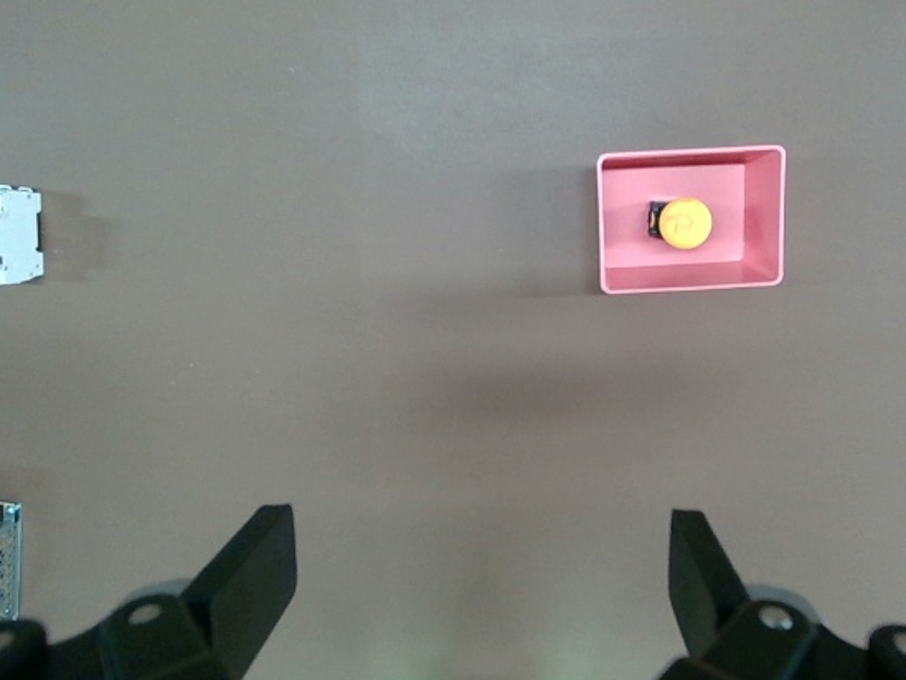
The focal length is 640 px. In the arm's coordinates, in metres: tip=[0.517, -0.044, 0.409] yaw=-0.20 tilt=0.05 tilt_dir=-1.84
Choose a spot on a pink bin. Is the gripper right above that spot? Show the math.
Pink bin: pixel (769, 225)
Where the gripper would land: (515, 283)
Error right in the image ≈ 0.206 m
Error up in the image ≈ 0.052 m
Image right, in the arm's axes = (cos(yaw), sin(yaw)) = (cos(-0.20), sin(-0.20)) = (0.980, -0.199)
Image up, in the arm's axes = (-sin(yaw), cos(yaw)) = (0.199, 0.980)
Move = error right × image right + error up × image up = 0.206 × (0.980, -0.199) + 0.052 × (0.199, 0.980) = (0.212, 0.010) m
Target = tip + move = (0.517, -0.044) + (0.212, 0.010) = (0.729, -0.034) m
Distance to move = √(0.212² + 0.010²) = 0.212 m
Lined up (within 0.02 m)? 0.212 ≥ 0.02, so no
